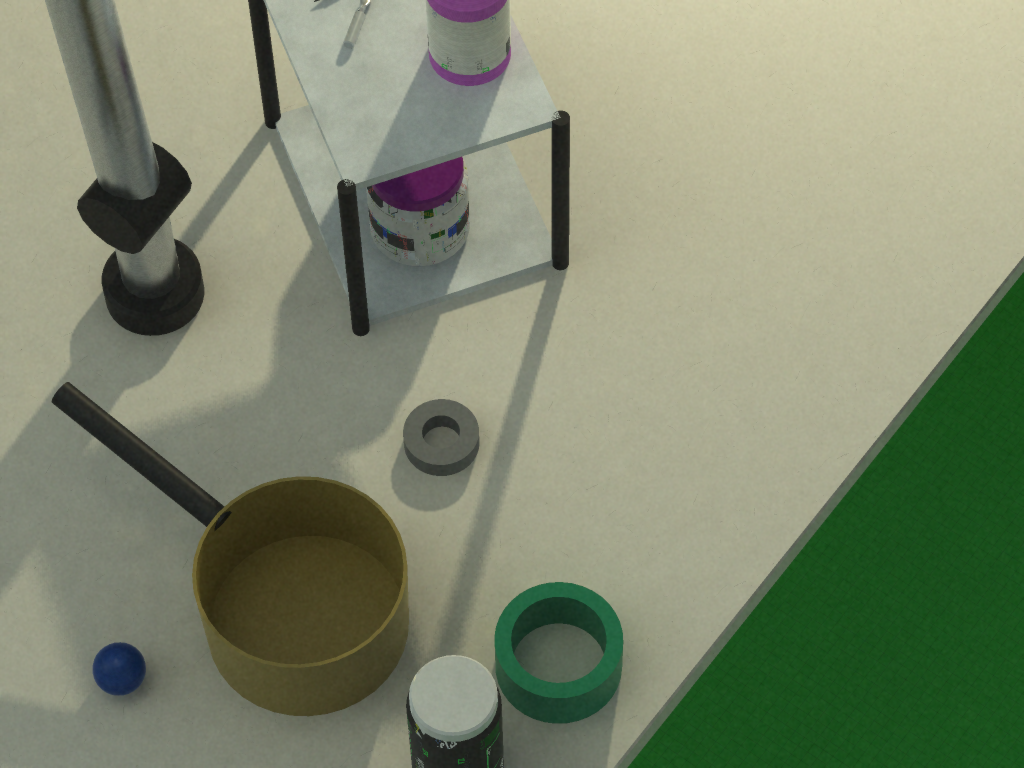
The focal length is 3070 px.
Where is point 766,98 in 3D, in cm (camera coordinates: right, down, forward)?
(23.0, -25.8, 276.6)

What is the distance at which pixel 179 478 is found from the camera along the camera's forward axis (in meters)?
2.454

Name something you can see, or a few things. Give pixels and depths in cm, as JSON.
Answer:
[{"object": "jar", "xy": [455, 715], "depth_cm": 229.8}]

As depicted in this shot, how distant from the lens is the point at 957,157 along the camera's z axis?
8.958ft

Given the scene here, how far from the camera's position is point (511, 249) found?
2675 millimetres

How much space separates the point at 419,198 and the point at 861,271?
0.396 m

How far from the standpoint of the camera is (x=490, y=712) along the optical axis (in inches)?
90.52

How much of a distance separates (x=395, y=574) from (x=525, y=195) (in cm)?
39.5

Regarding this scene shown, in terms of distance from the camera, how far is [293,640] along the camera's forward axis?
2.489 meters

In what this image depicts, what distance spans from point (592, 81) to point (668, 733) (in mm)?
762

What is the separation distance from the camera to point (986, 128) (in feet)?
9.010

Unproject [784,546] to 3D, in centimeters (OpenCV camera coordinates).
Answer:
(22.5, 13.4, 253.2)

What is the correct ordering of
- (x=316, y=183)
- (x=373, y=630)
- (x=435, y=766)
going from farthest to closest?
(x=316, y=183) → (x=373, y=630) → (x=435, y=766)

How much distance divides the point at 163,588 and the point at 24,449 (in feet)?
0.597

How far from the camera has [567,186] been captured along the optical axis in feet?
8.426

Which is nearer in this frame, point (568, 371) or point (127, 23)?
point (568, 371)

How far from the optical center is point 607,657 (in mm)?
2429

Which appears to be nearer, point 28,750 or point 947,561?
point 28,750
